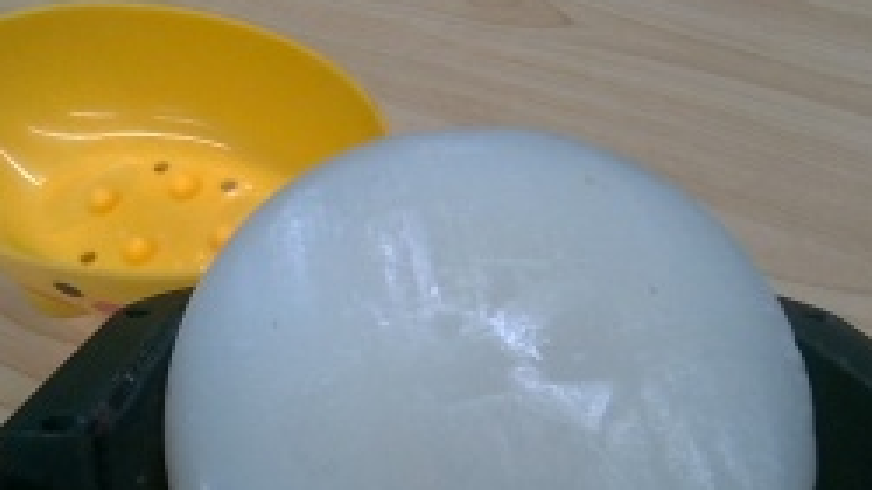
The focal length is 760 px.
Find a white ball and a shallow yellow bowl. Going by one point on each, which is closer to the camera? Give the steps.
White ball: pixel (492, 435), depth ≈ 6.7 cm
Shallow yellow bowl: pixel (89, 131), depth ≈ 20.1 cm
Comparison: 6.7 < 20.1
Closer: white ball
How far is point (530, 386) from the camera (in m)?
0.068
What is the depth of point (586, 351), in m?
0.070
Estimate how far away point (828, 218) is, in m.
0.205
